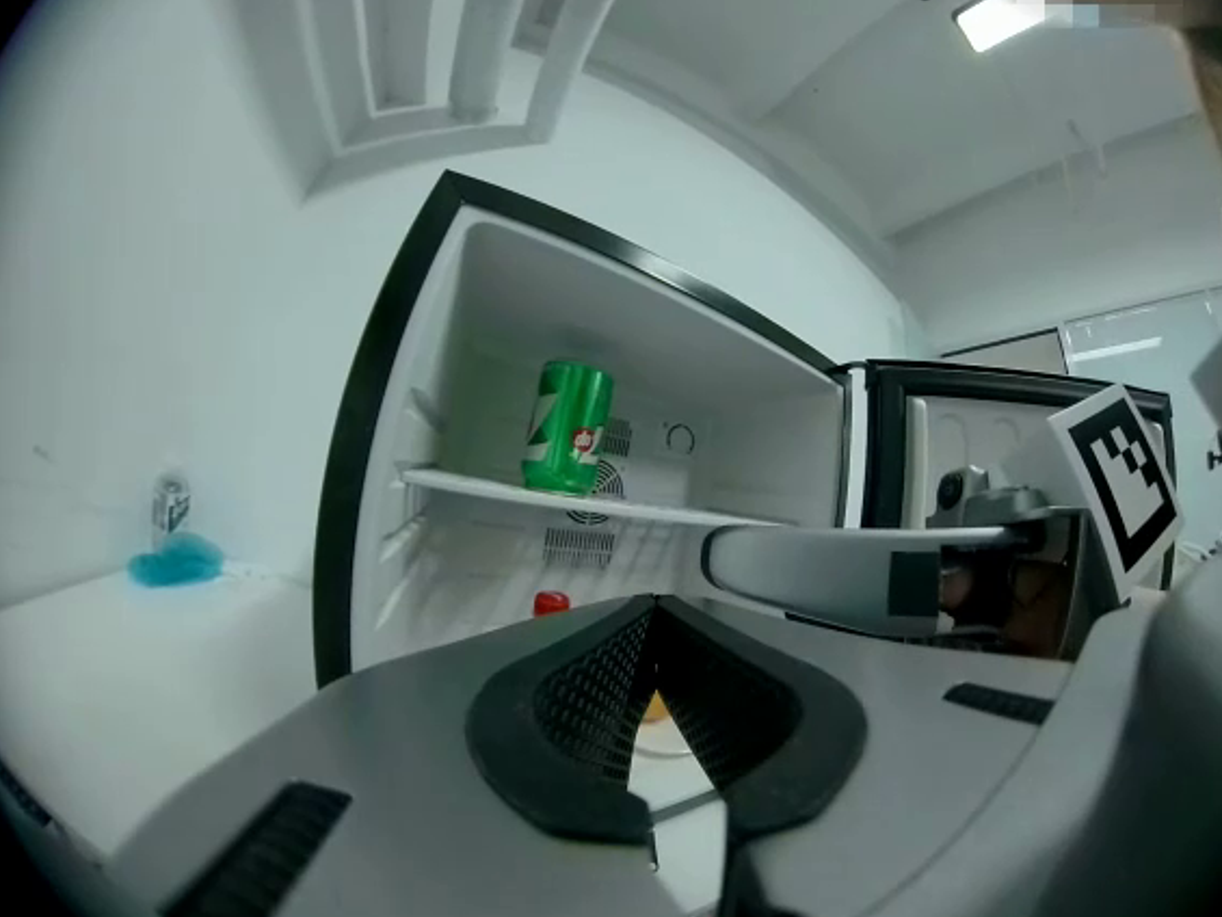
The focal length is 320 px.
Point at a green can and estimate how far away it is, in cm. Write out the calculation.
Location: (567, 424)
Edges: (533, 420), (602, 436)
Apparent size = sqrt((602 - 533)^2 + (436 - 420)^2) = 71 px
Actual size: about 5.8 cm
Distance = focal length * actual size / apparent size = 320 * 5.8 / 71 = 26.1 cm
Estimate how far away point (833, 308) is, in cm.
130.2
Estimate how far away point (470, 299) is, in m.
0.223
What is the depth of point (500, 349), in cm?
32.1
